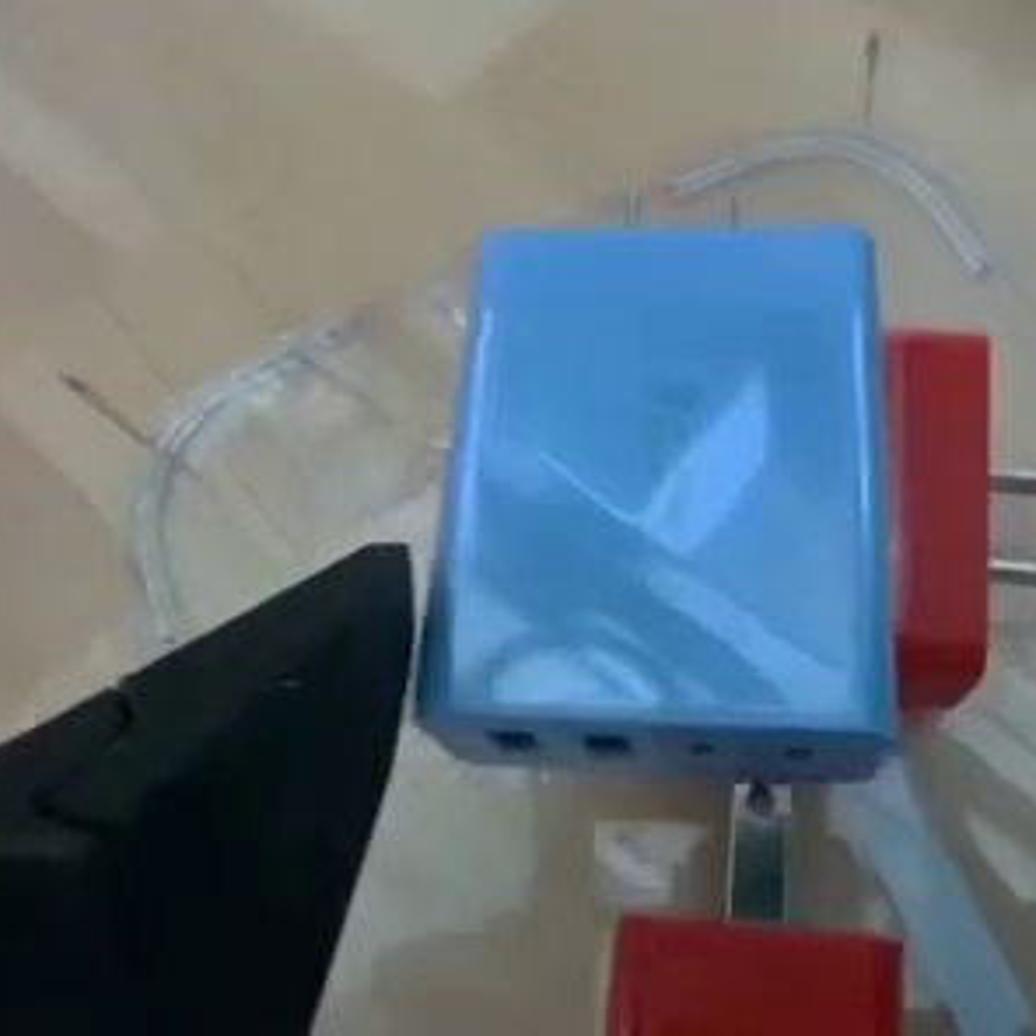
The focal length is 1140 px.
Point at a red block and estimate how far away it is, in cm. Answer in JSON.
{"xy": [708, 978], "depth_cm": 10.8}
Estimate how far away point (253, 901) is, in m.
0.07
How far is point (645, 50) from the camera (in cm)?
21.3
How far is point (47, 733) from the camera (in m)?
0.07
